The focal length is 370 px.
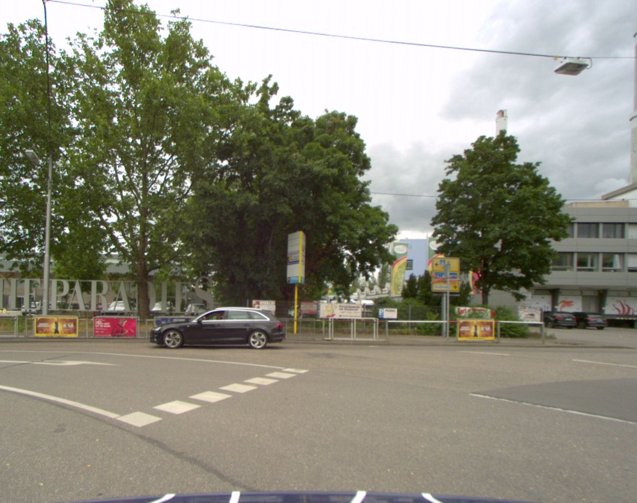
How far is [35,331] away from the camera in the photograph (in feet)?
51.1

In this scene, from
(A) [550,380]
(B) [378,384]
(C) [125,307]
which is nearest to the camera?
(B) [378,384]

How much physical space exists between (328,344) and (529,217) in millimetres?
13027

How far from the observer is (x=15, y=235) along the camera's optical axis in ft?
70.4

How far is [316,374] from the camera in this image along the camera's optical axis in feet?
27.4

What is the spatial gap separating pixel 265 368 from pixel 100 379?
3.84 m

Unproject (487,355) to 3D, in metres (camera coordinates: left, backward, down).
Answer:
(-5.59, -14.01, 3.67)

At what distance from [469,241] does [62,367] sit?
21.5m

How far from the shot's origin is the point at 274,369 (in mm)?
8703

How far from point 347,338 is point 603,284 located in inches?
1530

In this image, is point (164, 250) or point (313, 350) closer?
point (313, 350)

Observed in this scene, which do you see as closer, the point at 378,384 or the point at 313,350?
the point at 378,384

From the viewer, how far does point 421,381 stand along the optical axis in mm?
8199

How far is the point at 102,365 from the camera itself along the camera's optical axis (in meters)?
8.13

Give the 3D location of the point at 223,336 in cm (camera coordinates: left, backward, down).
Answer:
(314, -1157, 274)

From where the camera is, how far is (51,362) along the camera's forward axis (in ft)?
26.8

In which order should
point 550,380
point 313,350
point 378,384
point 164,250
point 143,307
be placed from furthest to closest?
1. point 143,307
2. point 164,250
3. point 313,350
4. point 550,380
5. point 378,384

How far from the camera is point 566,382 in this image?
929 cm

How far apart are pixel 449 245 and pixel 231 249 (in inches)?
505

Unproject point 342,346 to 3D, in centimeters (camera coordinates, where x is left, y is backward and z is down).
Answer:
(-84, -1535, 391)

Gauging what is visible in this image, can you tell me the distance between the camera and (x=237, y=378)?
7.44 meters

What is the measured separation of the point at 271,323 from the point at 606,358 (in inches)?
447
